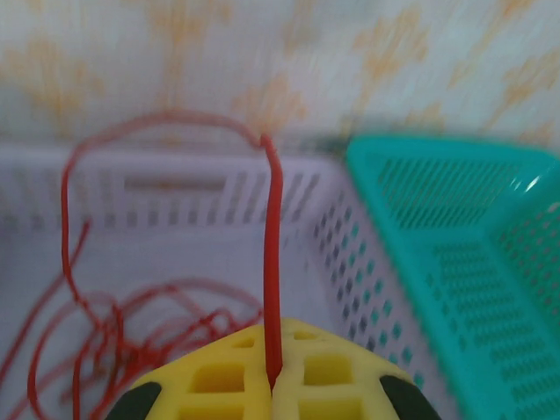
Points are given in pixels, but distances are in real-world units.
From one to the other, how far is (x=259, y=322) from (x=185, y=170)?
12.1 cm

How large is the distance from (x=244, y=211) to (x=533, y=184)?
29.4cm

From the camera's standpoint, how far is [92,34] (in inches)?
7.65

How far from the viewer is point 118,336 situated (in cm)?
21.4

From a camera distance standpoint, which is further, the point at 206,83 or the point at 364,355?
the point at 206,83

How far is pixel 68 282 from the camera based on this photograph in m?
0.23

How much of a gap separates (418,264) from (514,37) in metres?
0.20

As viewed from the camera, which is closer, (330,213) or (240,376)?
(240,376)

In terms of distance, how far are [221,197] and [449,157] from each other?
0.644 ft

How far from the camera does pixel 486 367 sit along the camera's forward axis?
0.29 meters

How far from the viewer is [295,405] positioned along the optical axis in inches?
2.18

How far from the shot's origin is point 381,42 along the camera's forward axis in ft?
0.78

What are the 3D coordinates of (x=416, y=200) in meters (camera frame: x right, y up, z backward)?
(0.128, 0.009, -0.325)

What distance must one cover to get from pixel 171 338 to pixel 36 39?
196 mm

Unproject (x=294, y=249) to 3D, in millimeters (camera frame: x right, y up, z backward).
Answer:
(13, -35, -306)

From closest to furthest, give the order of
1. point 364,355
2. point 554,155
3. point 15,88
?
point 364,355, point 15,88, point 554,155

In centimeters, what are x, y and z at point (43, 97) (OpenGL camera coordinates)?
(-15.2, 7.2, -21.7)

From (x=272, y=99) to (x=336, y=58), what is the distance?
0.172 feet

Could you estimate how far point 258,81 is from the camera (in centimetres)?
24.1

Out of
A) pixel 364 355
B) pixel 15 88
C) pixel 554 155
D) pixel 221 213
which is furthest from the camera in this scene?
pixel 554 155

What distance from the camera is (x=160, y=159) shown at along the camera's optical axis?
0.718ft

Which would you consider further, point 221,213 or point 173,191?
point 221,213

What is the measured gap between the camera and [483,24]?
0.24m
